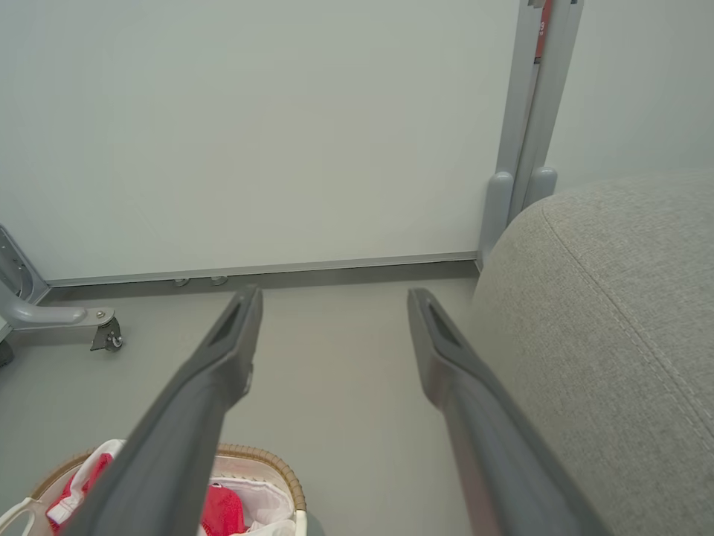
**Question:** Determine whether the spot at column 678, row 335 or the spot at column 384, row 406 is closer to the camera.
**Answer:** the spot at column 678, row 335

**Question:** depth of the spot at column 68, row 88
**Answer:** 0.555 metres

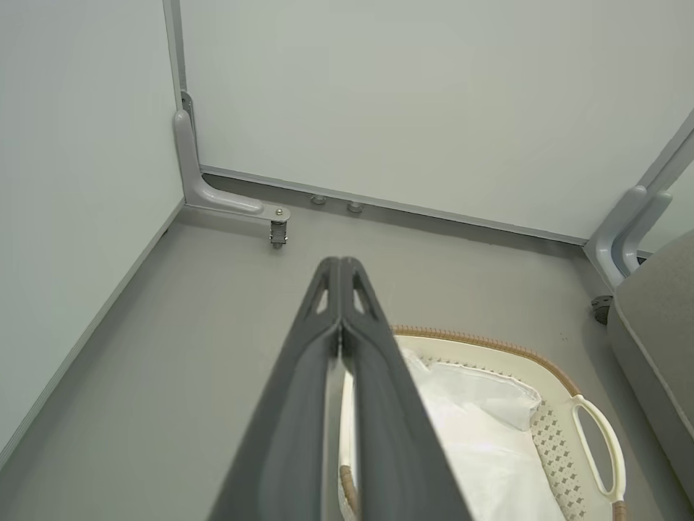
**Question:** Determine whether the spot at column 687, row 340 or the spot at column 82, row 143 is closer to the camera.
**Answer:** the spot at column 82, row 143

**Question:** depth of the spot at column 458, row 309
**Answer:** 0.756 metres

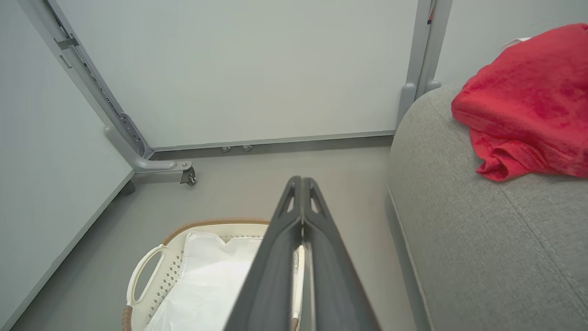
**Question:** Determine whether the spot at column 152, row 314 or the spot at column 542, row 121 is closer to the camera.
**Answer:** the spot at column 542, row 121

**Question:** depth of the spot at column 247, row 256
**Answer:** 0.521 metres

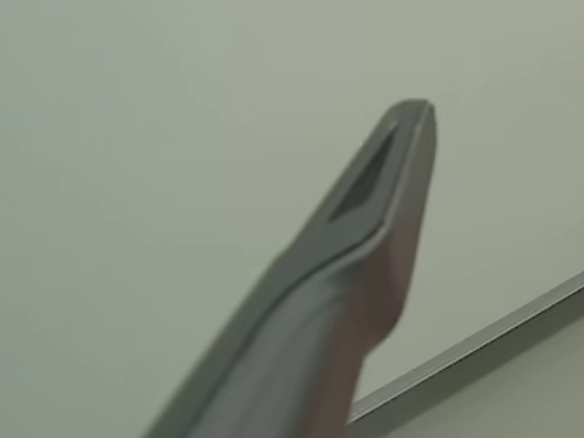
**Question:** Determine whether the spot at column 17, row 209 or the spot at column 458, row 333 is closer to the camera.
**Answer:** the spot at column 17, row 209

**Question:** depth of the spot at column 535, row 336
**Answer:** 0.864 metres

